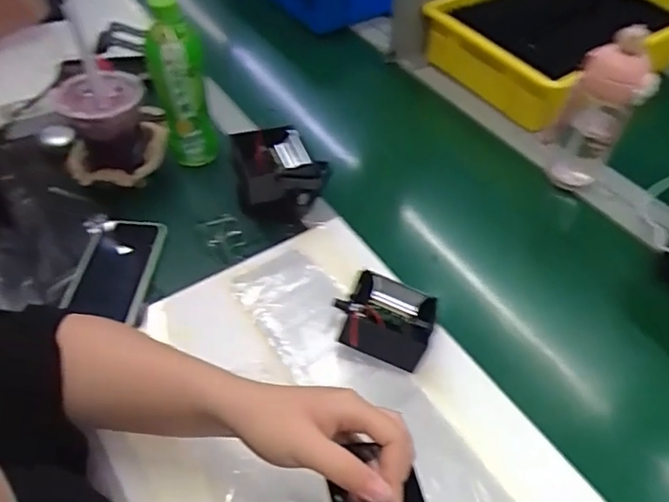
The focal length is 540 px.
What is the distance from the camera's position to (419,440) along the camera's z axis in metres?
0.472

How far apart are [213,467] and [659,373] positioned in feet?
2.441

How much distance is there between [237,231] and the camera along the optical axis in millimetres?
623

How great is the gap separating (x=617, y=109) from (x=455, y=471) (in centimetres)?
43.8

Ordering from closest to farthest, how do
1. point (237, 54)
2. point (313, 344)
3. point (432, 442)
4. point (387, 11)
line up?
point (432, 442) → point (313, 344) → point (387, 11) → point (237, 54)

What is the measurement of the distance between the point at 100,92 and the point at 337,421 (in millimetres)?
428

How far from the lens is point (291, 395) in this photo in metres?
0.370

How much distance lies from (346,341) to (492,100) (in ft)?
1.540

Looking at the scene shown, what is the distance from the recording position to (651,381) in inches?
35.68

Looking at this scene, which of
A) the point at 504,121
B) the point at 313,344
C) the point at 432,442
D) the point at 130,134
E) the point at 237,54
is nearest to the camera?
the point at 432,442

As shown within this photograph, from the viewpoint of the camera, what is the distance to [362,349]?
51.0 centimetres

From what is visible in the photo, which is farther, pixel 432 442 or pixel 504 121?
pixel 504 121

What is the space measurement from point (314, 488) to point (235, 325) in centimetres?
17.2

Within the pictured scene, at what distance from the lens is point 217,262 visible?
0.602 metres

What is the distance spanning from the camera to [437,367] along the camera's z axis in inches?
20.71

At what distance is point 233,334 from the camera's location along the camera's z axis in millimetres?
535

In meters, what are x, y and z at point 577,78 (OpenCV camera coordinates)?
(0.307, -0.218, 0.684)

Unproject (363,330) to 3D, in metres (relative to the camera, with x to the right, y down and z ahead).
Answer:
(0.027, 0.073, 0.498)

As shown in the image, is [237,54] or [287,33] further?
[237,54]

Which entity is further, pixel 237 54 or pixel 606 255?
pixel 237 54

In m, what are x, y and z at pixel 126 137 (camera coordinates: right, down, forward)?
(-0.227, -0.124, 0.590)

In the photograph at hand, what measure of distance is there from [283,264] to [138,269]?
177 millimetres

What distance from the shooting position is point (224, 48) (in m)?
1.478
